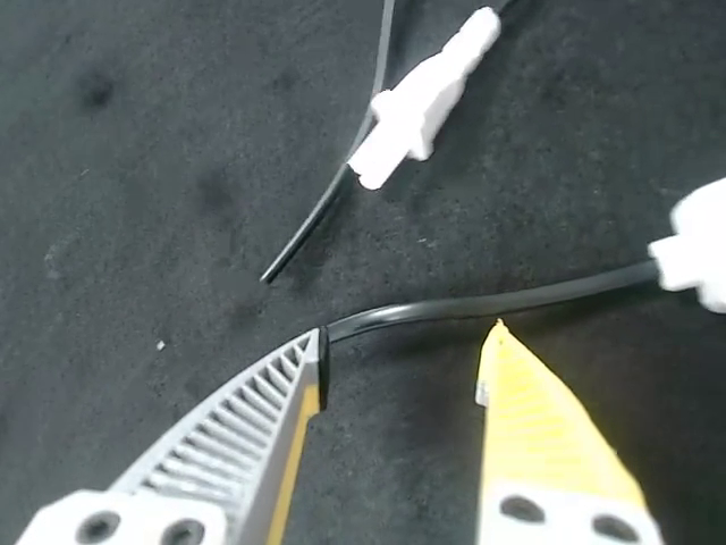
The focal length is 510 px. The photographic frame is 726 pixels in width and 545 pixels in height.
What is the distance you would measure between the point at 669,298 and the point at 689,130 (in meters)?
0.042

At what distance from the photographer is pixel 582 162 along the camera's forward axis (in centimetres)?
13.4

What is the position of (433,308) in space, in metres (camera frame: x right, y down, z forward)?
(0.023, 0.011, 0.139)

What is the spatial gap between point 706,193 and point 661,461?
6.2cm

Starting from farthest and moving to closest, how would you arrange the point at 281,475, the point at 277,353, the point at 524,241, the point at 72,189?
1. the point at 72,189
2. the point at 524,241
3. the point at 277,353
4. the point at 281,475

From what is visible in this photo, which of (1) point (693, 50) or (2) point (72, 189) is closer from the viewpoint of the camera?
(1) point (693, 50)

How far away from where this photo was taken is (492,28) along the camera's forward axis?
0.139 metres

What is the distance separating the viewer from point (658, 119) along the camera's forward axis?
5.09 inches

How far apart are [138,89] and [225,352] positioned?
97mm

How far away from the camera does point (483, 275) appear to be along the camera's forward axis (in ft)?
0.452

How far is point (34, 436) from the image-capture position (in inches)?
6.95

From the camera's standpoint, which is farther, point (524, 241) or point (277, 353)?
point (524, 241)

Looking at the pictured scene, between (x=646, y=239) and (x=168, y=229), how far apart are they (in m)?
0.139

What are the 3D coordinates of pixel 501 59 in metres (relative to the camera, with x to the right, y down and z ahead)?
(0.042, -0.057, 0.143)

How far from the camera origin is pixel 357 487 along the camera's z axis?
5.56 inches

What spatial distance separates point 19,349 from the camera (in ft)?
0.600

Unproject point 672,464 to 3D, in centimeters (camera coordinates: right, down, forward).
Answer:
(7.5, 4.6, 12.0)

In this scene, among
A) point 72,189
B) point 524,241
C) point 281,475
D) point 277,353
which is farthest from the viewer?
point 72,189

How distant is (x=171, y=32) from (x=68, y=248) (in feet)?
0.272

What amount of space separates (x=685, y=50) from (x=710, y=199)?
46mm

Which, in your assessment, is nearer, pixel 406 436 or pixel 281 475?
pixel 281 475

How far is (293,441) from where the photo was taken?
0.100 m

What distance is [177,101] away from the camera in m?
0.175
